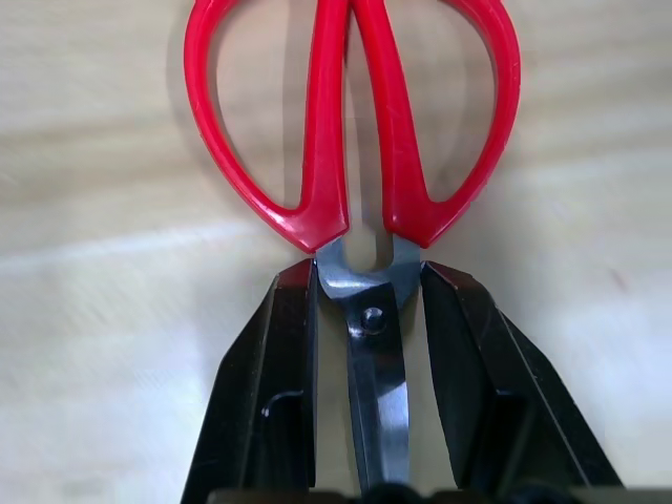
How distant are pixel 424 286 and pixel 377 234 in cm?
1.8

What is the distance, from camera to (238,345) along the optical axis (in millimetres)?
69

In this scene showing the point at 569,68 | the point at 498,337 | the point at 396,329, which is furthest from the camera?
the point at 569,68

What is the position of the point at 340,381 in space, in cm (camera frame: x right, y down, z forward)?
(0.1, 3.0, 9.5)

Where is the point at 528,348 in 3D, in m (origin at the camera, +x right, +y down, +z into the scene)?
(0.032, 0.016, 0.069)

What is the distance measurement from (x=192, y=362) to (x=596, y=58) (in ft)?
0.444

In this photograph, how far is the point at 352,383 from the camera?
0.089 metres

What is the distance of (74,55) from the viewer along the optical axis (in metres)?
0.107

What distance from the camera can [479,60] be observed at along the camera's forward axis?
0.111 meters

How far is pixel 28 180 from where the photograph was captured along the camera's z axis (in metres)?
0.103

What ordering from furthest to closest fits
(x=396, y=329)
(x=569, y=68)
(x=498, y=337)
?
(x=569, y=68)
(x=396, y=329)
(x=498, y=337)

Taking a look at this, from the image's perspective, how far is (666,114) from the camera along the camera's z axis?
112mm

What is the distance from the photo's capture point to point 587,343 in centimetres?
10.4

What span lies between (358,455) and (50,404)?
7.2 centimetres

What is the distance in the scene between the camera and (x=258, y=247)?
0.324ft

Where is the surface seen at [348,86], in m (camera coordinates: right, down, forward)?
(0.003, -0.044, 0.108)

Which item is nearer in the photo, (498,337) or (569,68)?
(498,337)

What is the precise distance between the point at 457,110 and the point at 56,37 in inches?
4.23

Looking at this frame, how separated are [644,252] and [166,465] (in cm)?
13.1

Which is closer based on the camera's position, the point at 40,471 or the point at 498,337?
the point at 498,337

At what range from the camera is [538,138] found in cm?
11.2

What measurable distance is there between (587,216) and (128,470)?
5.12 inches

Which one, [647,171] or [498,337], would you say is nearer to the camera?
[498,337]
